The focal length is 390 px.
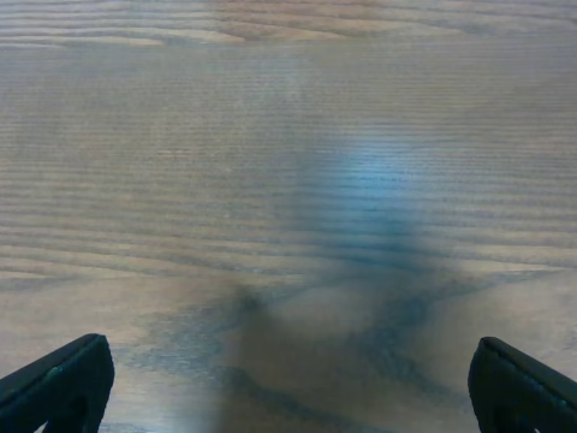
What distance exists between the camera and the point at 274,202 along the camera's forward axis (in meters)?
0.217

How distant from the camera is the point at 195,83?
25.9 cm

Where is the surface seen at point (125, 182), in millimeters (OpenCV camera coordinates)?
(-95, -20, 226)

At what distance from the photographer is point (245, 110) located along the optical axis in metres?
0.248

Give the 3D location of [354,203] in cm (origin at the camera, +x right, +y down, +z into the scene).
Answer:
(3.6, -0.7, 21.6)

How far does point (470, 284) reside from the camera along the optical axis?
0.193m

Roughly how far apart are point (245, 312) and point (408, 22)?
0.774 feet

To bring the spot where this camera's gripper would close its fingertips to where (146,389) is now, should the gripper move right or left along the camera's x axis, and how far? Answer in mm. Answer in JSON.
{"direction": "left", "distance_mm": 63}

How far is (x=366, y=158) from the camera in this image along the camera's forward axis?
229 mm

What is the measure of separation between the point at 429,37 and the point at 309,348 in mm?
228

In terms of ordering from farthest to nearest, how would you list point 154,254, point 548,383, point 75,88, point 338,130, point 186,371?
1. point 75,88
2. point 338,130
3. point 154,254
4. point 186,371
5. point 548,383

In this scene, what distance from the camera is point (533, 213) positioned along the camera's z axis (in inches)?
8.28

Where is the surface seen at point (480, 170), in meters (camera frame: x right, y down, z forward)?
(0.110, -0.027, 0.224)

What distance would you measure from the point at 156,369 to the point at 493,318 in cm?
16.0

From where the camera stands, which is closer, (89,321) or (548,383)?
(548,383)

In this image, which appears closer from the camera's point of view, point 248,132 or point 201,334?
point 201,334

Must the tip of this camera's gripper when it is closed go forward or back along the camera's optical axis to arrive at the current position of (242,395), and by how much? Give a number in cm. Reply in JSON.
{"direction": "forward", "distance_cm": 7.8}

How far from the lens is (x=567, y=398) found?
0.211ft

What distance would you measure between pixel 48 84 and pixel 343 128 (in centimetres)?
20.1

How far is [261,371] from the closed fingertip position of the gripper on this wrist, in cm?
9.1

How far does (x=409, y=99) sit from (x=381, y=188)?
2.78 inches

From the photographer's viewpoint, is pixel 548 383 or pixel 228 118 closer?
pixel 548 383

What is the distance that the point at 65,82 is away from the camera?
0.864ft

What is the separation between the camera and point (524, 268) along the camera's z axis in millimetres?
196

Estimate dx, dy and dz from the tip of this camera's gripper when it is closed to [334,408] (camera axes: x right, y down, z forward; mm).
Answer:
(22, 50, 75)

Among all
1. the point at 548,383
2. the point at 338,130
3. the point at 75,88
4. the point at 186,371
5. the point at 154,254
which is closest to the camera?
the point at 548,383
